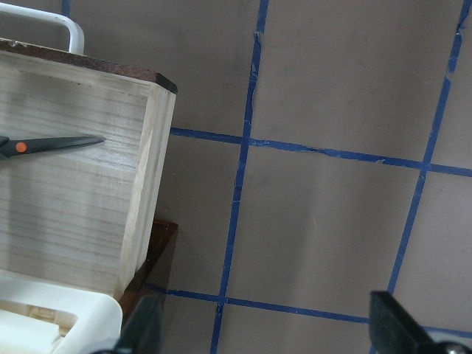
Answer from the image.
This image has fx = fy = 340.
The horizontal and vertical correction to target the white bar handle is 16 centimetres to the left and 16 centimetres up.
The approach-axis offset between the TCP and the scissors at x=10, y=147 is 19 centimetres.
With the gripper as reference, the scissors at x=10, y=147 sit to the left.
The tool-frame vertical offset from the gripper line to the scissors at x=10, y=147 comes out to 7 centimetres up.
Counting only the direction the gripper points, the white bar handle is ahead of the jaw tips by 16 centimetres.
